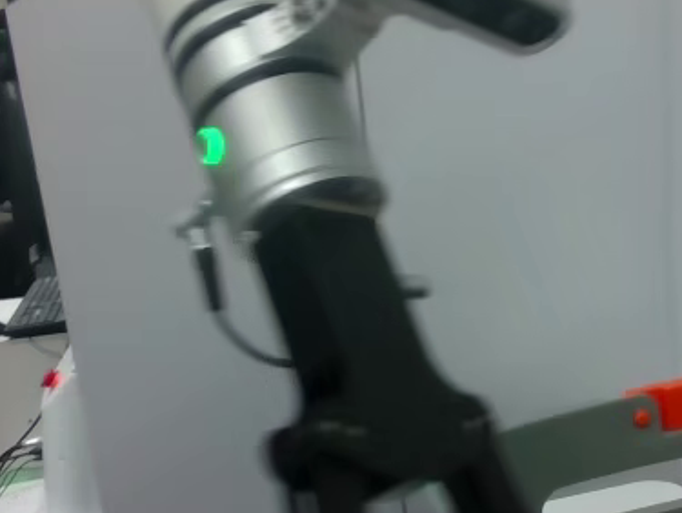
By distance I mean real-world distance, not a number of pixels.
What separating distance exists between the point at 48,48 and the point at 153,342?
0.213m

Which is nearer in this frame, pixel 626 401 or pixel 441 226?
pixel 626 401

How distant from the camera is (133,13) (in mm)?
728

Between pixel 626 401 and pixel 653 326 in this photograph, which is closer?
pixel 626 401

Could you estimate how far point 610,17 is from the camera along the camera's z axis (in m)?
0.780

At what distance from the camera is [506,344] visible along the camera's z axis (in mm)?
845

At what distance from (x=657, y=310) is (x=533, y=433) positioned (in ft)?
1.231

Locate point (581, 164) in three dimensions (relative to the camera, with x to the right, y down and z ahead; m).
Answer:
(0.177, -0.068, 0.811)

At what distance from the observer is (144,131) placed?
29.62 inches

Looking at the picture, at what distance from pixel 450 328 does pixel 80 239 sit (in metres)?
0.277

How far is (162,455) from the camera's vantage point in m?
0.818

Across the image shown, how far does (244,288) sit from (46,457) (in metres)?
1.166

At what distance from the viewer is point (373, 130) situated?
780mm

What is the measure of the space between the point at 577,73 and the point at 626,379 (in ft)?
0.821

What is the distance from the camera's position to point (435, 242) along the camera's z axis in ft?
2.662

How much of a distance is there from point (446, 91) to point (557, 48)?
0.084m

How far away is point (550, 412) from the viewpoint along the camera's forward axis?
0.867m

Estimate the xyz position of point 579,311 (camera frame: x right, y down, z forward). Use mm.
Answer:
(185, 43, 847)

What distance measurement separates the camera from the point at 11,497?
2.060 meters

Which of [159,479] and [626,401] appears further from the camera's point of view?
[159,479]

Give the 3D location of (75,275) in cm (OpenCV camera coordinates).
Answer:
(-18.3, 1.4, 77.3)
